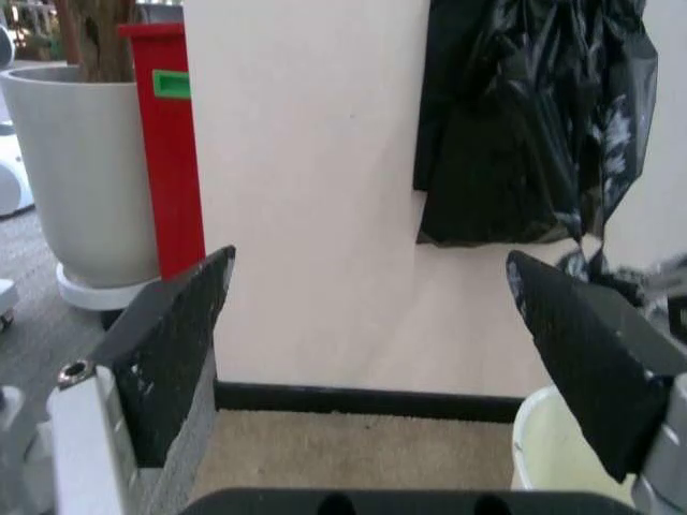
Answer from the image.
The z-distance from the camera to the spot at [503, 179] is 58.2 cm.
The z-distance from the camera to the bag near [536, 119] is 51.7 cm.
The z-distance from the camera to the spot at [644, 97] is 49.4 cm.
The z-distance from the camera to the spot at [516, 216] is 58.3 cm.
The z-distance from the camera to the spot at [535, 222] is 58.3 cm.
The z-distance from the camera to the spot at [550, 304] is 10.3 cm.
